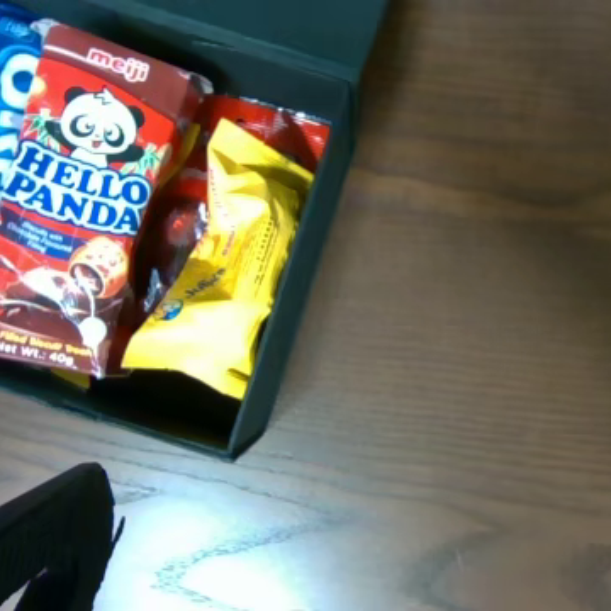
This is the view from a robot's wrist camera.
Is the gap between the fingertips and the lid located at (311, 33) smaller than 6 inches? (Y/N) N
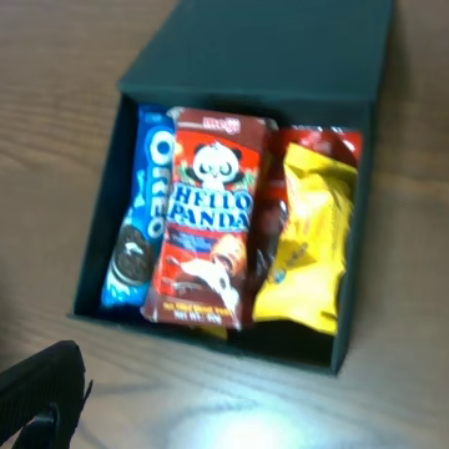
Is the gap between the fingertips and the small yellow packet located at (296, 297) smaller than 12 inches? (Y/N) Y
